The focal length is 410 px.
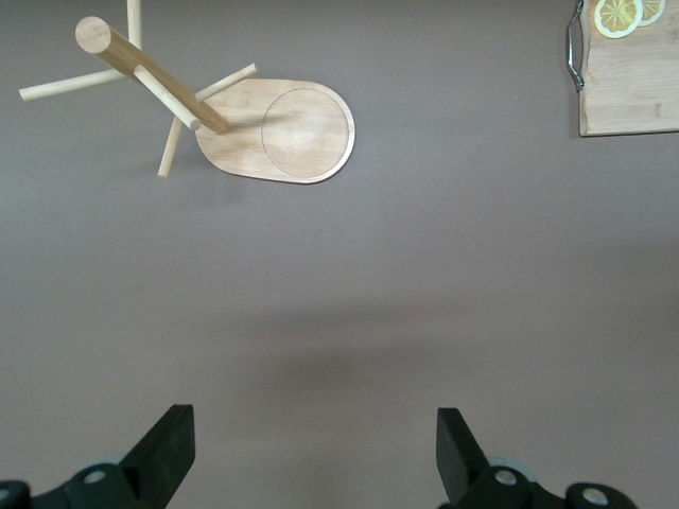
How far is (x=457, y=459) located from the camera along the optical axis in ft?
0.396

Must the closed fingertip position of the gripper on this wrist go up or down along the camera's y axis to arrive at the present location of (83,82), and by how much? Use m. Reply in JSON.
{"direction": "up", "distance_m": 0.207}

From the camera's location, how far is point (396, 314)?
23.53 inches

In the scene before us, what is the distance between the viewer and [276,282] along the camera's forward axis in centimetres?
59.4

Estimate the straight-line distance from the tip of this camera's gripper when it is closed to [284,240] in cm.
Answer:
43.9

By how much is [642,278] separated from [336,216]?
1.477 ft

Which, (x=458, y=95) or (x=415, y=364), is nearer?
(x=458, y=95)

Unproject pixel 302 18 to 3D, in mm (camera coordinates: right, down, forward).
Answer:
(-54, -327, 555)

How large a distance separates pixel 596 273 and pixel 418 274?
0.846 feet

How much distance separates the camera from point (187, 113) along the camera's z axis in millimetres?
310

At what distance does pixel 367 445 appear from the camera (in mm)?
620

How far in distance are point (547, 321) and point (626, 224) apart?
17.7 centimetres

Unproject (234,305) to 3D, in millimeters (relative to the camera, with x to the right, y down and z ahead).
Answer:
(-157, 68, 598)

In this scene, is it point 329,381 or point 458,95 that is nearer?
point 458,95

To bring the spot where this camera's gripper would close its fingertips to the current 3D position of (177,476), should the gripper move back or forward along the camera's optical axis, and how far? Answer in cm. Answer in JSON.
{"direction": "back", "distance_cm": 3.1}

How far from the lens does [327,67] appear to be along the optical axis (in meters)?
0.562

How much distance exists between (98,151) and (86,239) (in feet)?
0.417

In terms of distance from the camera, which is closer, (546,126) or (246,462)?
(546,126)

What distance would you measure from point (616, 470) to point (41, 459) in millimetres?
879

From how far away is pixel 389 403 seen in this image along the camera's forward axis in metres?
0.612

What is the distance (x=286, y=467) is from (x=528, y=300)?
1.442 ft

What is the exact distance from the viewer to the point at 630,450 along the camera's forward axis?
617mm

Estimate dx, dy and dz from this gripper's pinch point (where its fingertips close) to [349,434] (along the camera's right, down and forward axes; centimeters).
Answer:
(2.0, 20.2, 45.4)

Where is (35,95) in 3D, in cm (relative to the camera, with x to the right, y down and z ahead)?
(-24.6, -13.1, 32.7)

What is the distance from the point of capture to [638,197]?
0.576m
